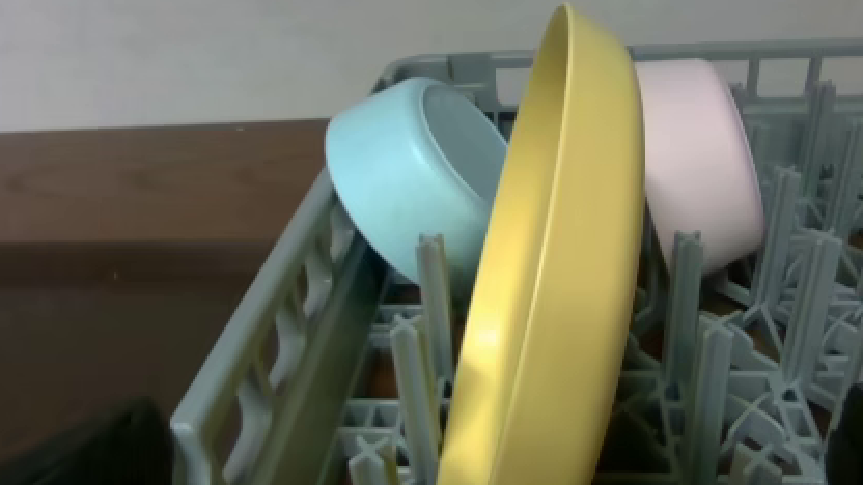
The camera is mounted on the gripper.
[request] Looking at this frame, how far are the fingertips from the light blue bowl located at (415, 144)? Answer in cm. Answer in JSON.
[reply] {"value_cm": 22.7}
